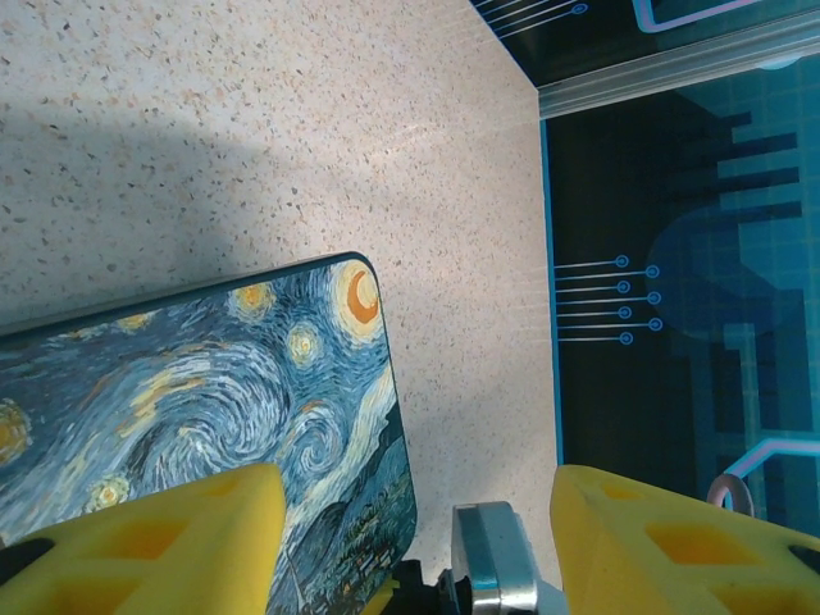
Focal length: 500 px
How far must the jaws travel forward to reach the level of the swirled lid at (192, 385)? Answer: 3.5 cm
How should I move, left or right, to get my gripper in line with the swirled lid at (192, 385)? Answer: left
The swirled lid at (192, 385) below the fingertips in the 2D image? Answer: no
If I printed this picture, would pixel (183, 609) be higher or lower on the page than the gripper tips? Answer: lower
